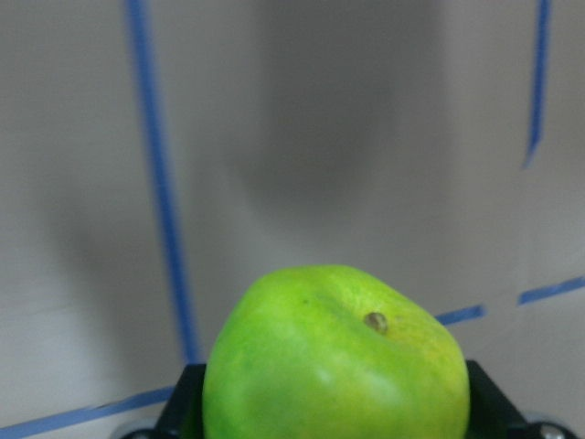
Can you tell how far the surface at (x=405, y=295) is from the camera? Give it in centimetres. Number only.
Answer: 29
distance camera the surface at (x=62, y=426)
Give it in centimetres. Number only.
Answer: 25
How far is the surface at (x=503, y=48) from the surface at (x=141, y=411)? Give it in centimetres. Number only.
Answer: 32
